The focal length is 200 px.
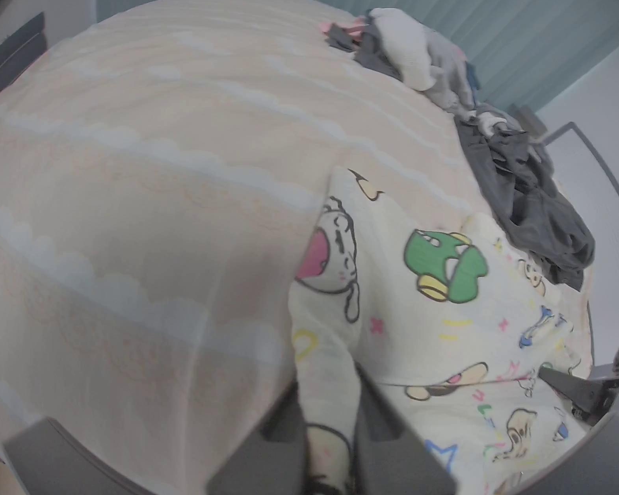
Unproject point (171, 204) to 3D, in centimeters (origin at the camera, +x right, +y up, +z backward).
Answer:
(-6.4, 2.0, -8.5)

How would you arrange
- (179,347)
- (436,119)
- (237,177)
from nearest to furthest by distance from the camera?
(179,347) < (237,177) < (436,119)

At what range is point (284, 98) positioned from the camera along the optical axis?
141 mm

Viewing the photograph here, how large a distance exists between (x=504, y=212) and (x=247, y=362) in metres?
0.300

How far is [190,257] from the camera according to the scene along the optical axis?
0.262ft

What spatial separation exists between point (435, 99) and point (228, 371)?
47.6 cm

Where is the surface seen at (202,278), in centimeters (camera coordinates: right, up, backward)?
(-4.4, -1.2, -7.8)

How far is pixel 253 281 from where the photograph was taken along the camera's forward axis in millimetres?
84

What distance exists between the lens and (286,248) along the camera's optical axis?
95 millimetres

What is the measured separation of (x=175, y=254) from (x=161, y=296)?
0.059 ft

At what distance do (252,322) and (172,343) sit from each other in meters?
0.032

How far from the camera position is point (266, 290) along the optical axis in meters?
0.084

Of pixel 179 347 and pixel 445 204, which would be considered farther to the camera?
pixel 445 204

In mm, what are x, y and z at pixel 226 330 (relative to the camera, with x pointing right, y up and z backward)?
(-32, -31, -73)

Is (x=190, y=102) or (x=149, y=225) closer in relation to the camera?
(x=149, y=225)

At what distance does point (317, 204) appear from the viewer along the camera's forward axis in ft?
0.362

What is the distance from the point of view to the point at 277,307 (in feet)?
0.272

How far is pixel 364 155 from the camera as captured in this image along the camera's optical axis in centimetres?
14.3

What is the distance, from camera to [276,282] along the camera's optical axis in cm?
8.7

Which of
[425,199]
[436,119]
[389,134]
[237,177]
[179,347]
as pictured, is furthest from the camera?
[436,119]

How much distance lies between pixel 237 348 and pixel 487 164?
1.294 feet

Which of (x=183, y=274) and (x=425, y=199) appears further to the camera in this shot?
(x=425, y=199)
